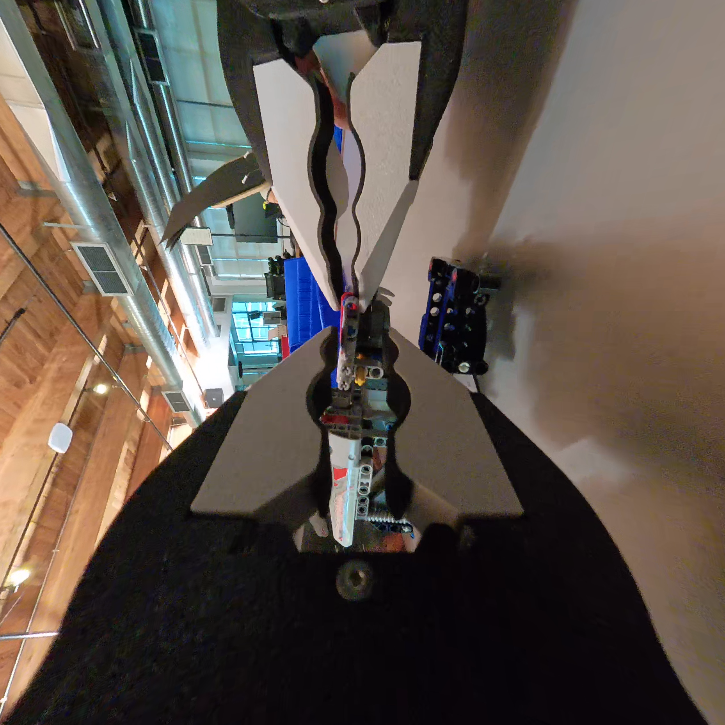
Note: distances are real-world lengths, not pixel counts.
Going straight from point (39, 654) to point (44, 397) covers 2.47 meters.
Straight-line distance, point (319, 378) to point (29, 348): 4.74 meters.
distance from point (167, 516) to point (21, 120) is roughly 4.22 meters
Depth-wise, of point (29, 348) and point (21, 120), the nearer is point (21, 120).
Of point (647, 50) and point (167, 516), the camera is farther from point (647, 50).
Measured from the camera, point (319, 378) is 0.10 meters away.
